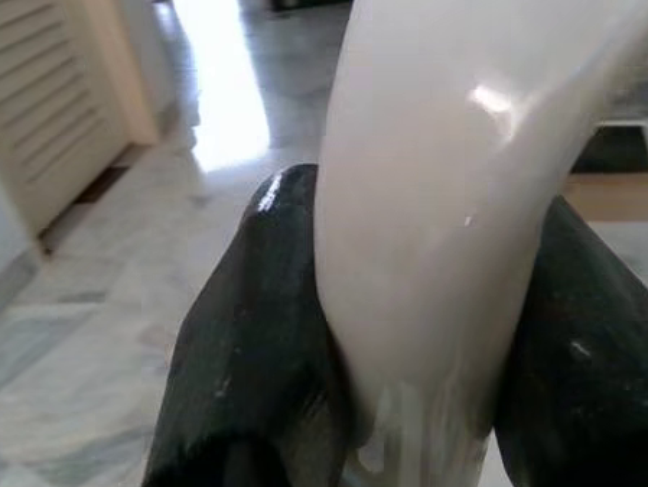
- Work out how far pixel (462,460) is from the camera's viewpoint. (Unit: mm)
- Maybe 71 millimeters.
- camera to pixel (521,357) distance pls
(Unit: mm)
- That's 66 millimeters.
- Is pixel (371,403) less than 30 millimeters out from the lens?
- No
- What's the distance to pixel (88,484) from the camera position, in mm?
- Roughly 991 millimeters.
